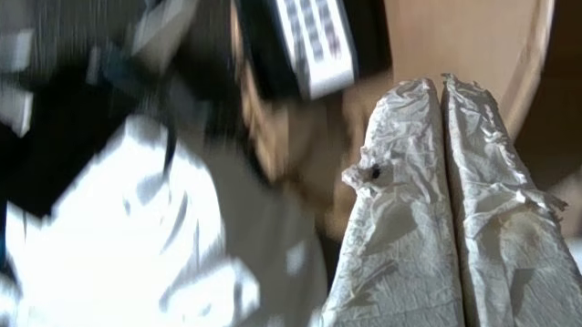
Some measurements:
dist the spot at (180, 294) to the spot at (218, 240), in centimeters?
They're about 9.0 cm apart.
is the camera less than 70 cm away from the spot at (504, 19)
yep
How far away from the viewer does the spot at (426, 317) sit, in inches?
3.0 in, roughly.
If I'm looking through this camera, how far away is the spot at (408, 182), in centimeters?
9.4 cm.
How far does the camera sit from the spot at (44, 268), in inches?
Around 44.4 in.
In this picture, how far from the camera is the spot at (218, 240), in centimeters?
Depth: 88.6 cm.
